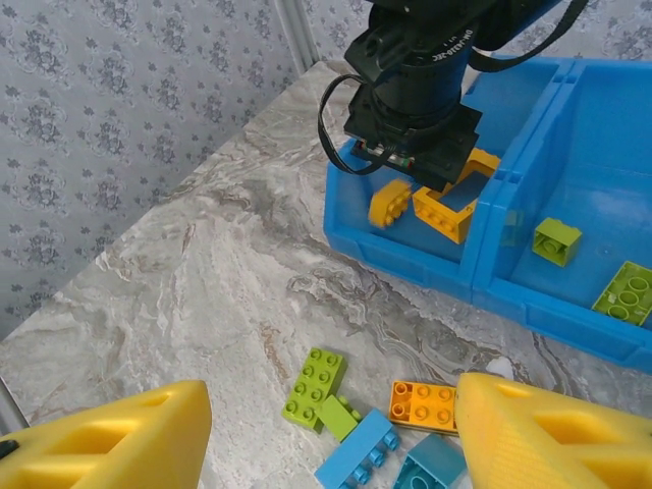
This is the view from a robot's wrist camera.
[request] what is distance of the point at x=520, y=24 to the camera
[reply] 22.0 cm
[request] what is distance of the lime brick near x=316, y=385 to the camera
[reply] 33.3 cm
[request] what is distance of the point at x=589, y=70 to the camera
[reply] 35.5 cm
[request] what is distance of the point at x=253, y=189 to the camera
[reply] 56.2 cm
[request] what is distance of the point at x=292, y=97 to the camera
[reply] 70.7 cm
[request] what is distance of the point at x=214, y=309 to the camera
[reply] 44.2 cm
